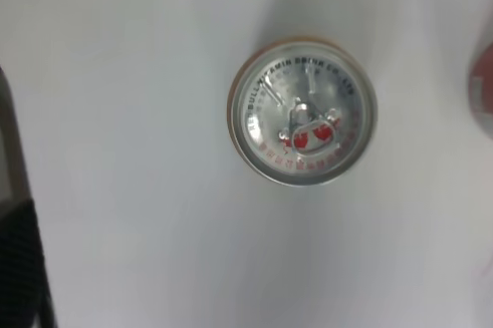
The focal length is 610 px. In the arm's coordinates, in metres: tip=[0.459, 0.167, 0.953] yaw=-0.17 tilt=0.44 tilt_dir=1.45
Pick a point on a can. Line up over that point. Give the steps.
Can: at (302, 108)
Spot straight below the gripper: (279, 175)
Error right in the picture ≈ 0.010 m
Error up in the picture ≈ 0.027 m
Picture right, in the arm's axes = (cos(yaw), sin(yaw)) = (cos(-0.17), sin(-0.17)) = (0.986, -0.169)
Picture up, in the arm's axes = (-sin(yaw), cos(yaw)) = (0.169, 0.986)
Move = error right × picture right + error up × picture up = 0.010 × (0.986, -0.169) + 0.027 × (0.169, 0.986) = (0.014, 0.025) m
Goal = tip + move = (0.459, 0.167) + (0.014, 0.025) = (0.473, 0.192) m
Distance to move = √(0.014² + 0.025²) = 0.029 m
Already lined up (within 0.02 m)? 0.029 ≥ 0.02, so no
